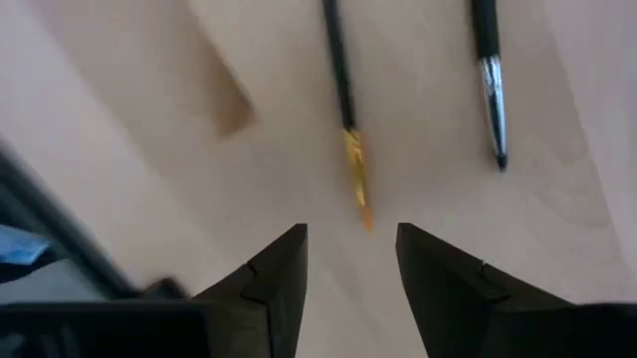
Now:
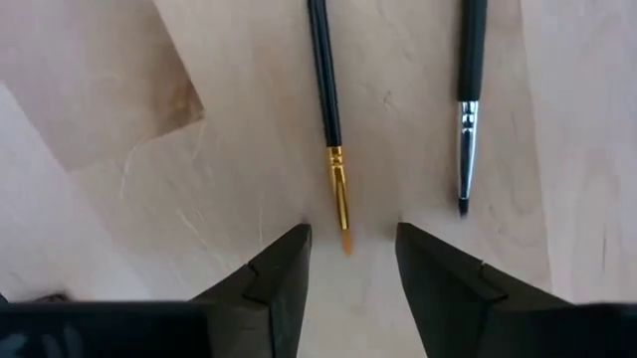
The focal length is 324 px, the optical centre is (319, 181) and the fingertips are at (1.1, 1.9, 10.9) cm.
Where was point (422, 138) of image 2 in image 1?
[451, 104]
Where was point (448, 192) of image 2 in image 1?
[484, 151]
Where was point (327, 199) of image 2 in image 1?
[349, 179]
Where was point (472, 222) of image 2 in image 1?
[513, 176]
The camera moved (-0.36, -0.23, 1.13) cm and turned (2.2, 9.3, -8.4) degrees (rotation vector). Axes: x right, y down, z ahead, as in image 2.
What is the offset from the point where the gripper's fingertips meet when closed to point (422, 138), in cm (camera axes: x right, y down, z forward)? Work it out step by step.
In image 1: (451, 104)
Lens distortion: small
Corrected for the turn = (451, 104) rotated by (-2.2, -9.3, 8.4) degrees = (401, 136)
Shift in x = 401 − 422 = -21 px
Pixels from centre = 401 − 319 = 82 px
Depth = (focal length × move right − pixels from centre × move ahead) / shift = (324 × (-0.36) − 82 × 1.13) / (-21) = (-116.64 − 92.66) / (-21) = -209.3 / (-21) = 10.0 cm
Right of the camera = (x − centre x) × depth / focal length = (422 − 319) × 10.0 / 324 = 3.2 cm
Down from the camera = (y − centre y) × depth / focal length = (138 − 181) × 10.0 / 324 = -1.3 cm
From the fingertips = (right, down, depth) − fingertips = (3.2, -1.3, 10.0) − (1.1, 1.9, 10.9) = (2.1, -3.2, -0.9) cm
If I closed now, would that point be between the fingertips? no
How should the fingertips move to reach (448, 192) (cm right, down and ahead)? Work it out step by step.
In image 1: (484, 151)
Lens distortion: small
Corrected for the turn = (484, 151) rotated by (-2.2, -9.3, 8.4) degrees = (424, 184)
Shift in x = 424 − 448 = -24 px
Pixels from centre = 424 − 319 = 105 px
Depth = (focal length × move right − pixels from centre × move ahead) / shift = (324 × (-0.36) − 105 × 1.13) / (-24) = (-116.64 − 118.65) / (-24) = -235.29 / (-24) = 9.8 cm
Right of the camera = (x − centre x) × depth / focal length = (448 − 319) × 9.8 / 324 = 3.9 cm
Down from the camera = (y − centre y) × depth / focal length = (192 − 181) × 9.8 / 324 = 0.3 cm
From the fingertips = (right, down, depth) − fingertips = (3.9, 0.3, 9.8) − (1.1, 1.9, 10.9) = (2.8, -1.6, -1.1) cm
If I closed now, would that point be between the fingertips? maybe
